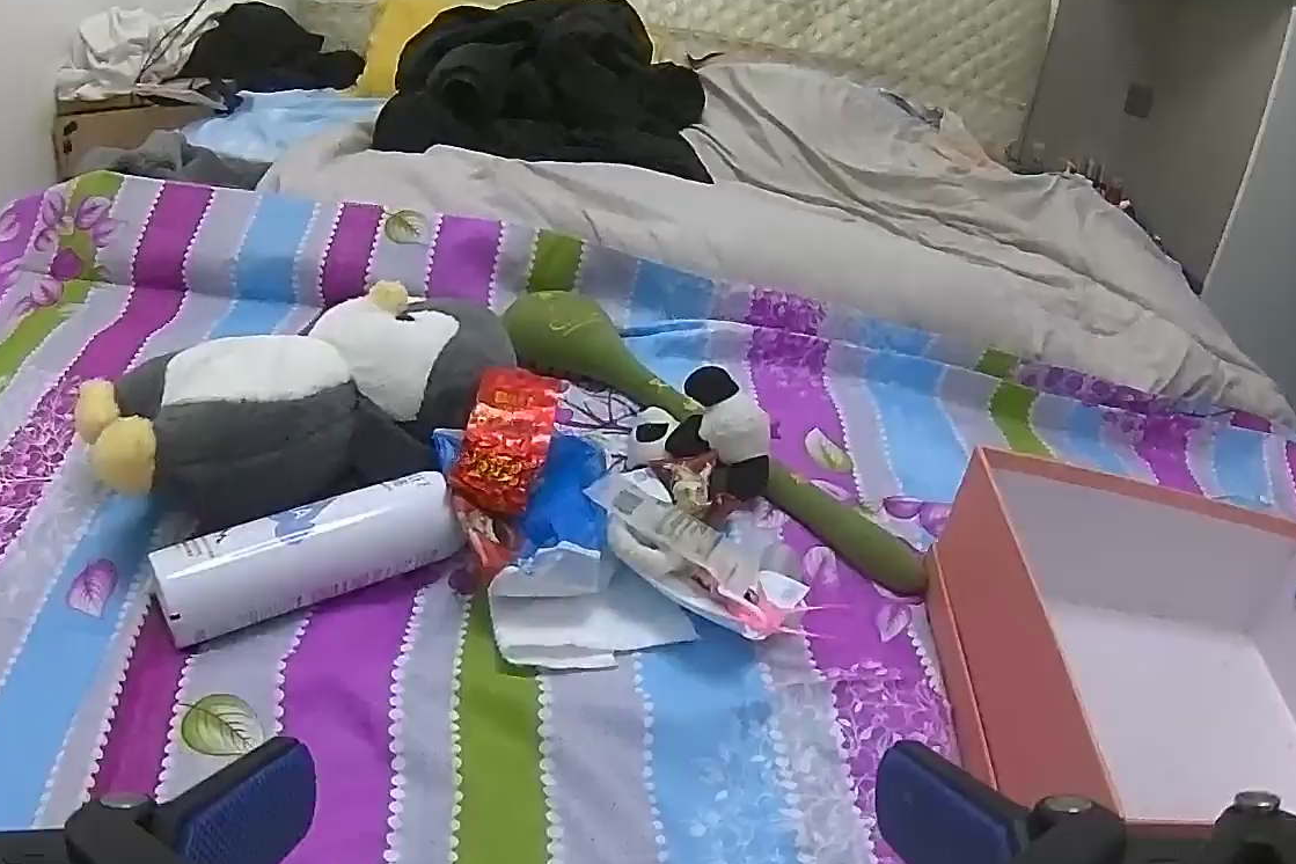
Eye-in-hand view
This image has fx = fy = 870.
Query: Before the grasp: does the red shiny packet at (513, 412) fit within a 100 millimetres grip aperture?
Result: yes
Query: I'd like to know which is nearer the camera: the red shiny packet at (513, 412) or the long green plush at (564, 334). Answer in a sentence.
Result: Comparing the red shiny packet at (513, 412) and the long green plush at (564, 334), the smaller distance from the camera belongs to the red shiny packet.
